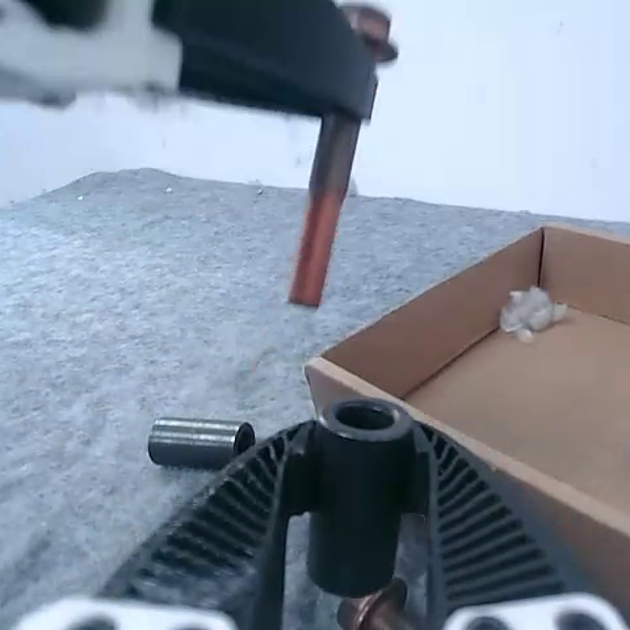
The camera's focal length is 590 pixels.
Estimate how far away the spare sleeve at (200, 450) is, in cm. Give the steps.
Real size ≈ 1.7 cm
Edge pixels: (200, 468), (202, 419)
Apparent size = √((202 - 200)² + (468 - 419)²) = 49 px
Depth = focal length · real size / apparent size = 590 · 1.7 / 49 = 20.5 cm
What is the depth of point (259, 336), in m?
0.287
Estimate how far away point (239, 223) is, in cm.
42.9
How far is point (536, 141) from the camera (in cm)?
38.7
